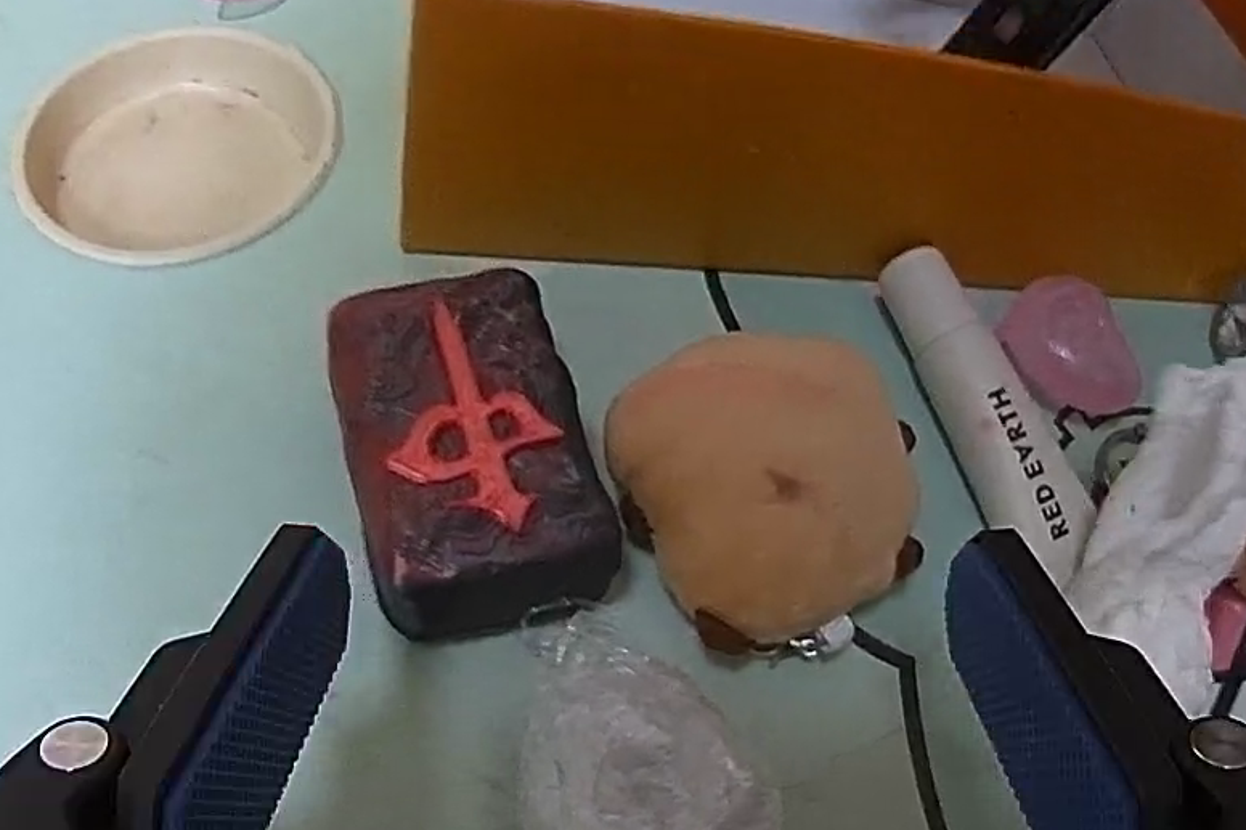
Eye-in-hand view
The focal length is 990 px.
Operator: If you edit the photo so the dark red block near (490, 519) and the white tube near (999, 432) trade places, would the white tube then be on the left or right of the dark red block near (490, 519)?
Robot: left
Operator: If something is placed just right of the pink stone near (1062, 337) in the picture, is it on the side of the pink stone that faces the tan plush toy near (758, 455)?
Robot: no
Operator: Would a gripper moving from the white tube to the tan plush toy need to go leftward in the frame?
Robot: yes
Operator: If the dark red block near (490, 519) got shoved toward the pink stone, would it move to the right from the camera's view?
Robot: yes
